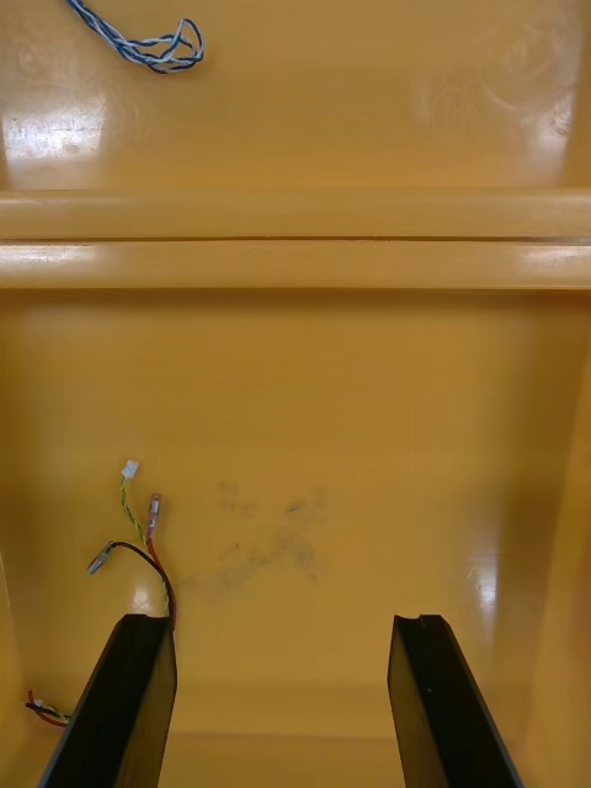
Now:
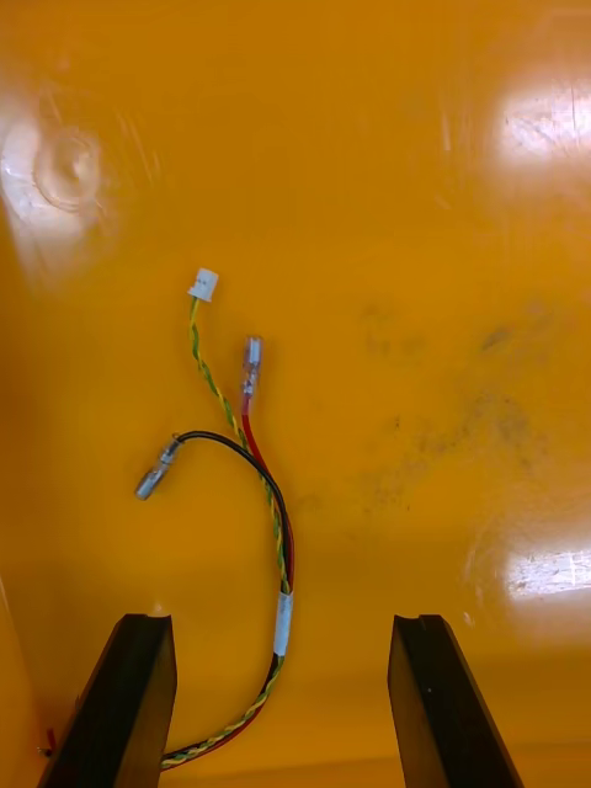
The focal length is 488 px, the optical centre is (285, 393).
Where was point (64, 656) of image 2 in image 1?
[41, 654]
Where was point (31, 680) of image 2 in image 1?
[21, 665]
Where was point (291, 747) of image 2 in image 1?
[173, 720]
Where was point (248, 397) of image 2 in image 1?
[150, 528]
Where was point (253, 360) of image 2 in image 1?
[153, 510]
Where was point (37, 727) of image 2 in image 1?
[23, 692]
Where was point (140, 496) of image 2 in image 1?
[89, 572]
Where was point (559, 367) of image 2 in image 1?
[333, 526]
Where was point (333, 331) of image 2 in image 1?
[201, 497]
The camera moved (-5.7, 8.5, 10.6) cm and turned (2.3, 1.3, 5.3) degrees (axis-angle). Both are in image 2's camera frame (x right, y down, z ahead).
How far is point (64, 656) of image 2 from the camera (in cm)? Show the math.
In image 1: (41, 654)
Lens distortion: small
Corrected for the turn = (41, 654) rotated by (-2.3, -1.3, -5.3) degrees = (48, 706)
Parallax in y = 706 - 656 = 50 px
Pixels from centre = 706 - 393 = 313 px
Depth = (focal length * move down - pixels from centre * move ahead) / parallax = (488 * 8.5 - 313 * 10.6) / 50 = (4148 - 3317.8) / 50 = 830.2 / 50 = 16.6 cm
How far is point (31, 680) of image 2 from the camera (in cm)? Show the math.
In image 1: (21, 665)
Lens distortion: small
Corrected for the turn = (21, 665) rotated by (-2.3, -1.3, -5.3) degrees = (28, 720)
Parallax in y = 720 - 680 = 40 px
Pixels from centre = 720 - 393 = 327 px
Depth = (focal length * move down - pixels from centre * move ahead) / parallax = (488 * 8.5 - 327 * 10.6) / 40 = (4148 - 3466.2) / 40 = 681.8 / 40 = 17.0 cm
